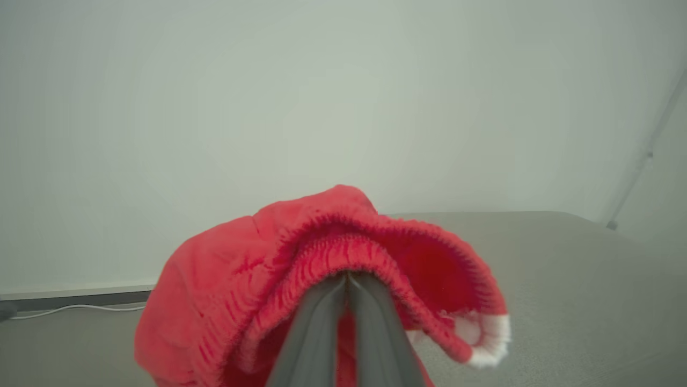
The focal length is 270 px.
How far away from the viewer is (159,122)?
626 mm

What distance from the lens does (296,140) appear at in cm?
72.0

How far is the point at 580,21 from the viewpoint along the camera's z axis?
69.6 cm

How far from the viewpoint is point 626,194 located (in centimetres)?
102.2

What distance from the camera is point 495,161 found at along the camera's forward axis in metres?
0.89

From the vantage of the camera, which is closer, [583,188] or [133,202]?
[133,202]

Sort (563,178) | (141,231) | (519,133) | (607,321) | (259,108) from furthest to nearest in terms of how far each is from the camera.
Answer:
1. (563,178)
2. (519,133)
3. (141,231)
4. (259,108)
5. (607,321)

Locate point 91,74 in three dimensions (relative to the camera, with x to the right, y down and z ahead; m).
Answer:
(-0.543, -0.303, 0.551)

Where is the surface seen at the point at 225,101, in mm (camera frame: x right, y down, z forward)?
(-283, -272, 638)

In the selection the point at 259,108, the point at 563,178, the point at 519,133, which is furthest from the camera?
the point at 563,178

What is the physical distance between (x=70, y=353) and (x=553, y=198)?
1671 mm

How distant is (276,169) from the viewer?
745 millimetres

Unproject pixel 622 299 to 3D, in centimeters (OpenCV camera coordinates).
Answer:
(45.0, 13.7, 40.0)

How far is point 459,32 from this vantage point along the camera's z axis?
659 mm

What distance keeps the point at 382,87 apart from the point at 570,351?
654 millimetres

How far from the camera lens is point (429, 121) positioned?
2.511ft

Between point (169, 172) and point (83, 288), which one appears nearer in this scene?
point (169, 172)

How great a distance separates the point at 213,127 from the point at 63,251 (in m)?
0.56

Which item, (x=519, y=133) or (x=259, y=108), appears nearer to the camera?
(x=259, y=108)

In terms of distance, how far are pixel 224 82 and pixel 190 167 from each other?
0.23m

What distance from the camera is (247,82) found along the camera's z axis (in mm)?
630

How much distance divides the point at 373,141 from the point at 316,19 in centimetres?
32.4

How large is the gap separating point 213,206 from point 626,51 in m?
1.38
